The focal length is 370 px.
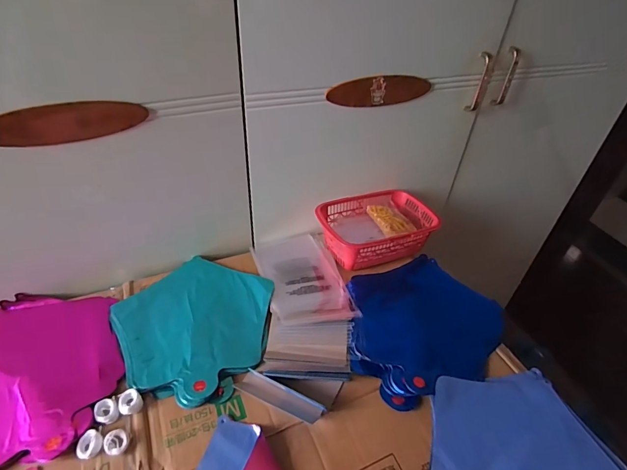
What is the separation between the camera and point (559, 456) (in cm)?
46.4

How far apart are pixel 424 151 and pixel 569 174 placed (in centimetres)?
105.5

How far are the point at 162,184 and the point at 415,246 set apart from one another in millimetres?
476

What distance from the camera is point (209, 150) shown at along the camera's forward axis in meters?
0.705

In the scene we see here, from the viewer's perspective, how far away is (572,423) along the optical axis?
49.5 centimetres

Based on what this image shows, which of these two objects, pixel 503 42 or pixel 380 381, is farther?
pixel 503 42

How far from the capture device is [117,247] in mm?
650

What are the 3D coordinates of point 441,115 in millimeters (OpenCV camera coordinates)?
(249, -234, 729)

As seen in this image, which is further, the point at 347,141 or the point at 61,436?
the point at 347,141

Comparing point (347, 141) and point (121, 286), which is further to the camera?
point (347, 141)

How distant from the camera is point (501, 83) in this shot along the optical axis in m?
0.712

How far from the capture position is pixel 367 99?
2.054 ft

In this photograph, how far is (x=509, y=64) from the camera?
68.5 centimetres

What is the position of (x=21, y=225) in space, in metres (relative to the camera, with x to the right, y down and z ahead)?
(-0.435, -0.014, 0.557)

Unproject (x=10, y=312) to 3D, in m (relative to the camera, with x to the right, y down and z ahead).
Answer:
(-0.467, 0.119, 0.578)

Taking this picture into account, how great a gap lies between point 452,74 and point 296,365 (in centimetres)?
57.4

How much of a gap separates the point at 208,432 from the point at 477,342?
40.7cm

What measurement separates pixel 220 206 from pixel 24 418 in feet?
1.387

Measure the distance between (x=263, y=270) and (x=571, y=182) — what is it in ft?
4.599

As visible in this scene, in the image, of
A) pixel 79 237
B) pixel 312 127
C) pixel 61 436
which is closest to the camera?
pixel 61 436

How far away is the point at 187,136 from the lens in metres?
0.690

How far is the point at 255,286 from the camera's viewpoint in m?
0.633

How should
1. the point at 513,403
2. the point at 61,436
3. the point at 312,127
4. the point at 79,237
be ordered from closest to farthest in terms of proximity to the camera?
1. the point at 61,436
2. the point at 513,403
3. the point at 79,237
4. the point at 312,127
